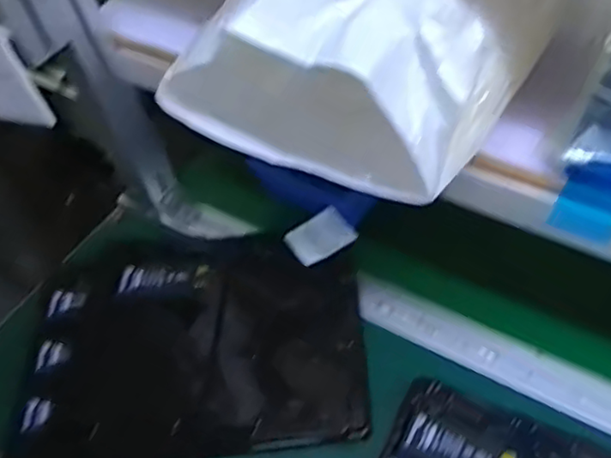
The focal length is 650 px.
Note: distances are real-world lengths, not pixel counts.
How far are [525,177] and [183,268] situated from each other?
0.378 metres

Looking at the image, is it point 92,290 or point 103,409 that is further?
point 92,290

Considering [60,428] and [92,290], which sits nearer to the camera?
[60,428]

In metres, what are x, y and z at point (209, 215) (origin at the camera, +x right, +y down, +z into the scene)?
(-0.114, -0.015, 0.790)

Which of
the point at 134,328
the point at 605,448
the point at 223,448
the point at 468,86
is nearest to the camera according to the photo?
the point at 468,86

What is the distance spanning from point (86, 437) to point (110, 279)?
0.548 feet

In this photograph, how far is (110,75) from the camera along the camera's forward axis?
63.2cm

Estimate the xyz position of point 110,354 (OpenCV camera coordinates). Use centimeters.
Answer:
(-19.1, 12.5, 64.6)

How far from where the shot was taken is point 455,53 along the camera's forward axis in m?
0.379

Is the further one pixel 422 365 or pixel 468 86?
pixel 422 365

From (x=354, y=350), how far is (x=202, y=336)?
15.5 cm

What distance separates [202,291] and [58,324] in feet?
0.494

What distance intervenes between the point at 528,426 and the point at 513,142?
24.9cm

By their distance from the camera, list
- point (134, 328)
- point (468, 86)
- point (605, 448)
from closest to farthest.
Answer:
point (468, 86)
point (605, 448)
point (134, 328)

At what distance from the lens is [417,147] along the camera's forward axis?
0.390 meters

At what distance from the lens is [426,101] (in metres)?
0.388

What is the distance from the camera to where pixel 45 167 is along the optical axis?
1.432m

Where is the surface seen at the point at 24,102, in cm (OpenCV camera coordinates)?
(-24.7, -11.1, 59.7)

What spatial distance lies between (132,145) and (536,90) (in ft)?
1.392

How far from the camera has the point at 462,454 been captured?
0.533 metres

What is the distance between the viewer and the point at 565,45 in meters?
0.482

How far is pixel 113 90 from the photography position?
25.39 inches

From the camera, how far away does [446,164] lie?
413 mm
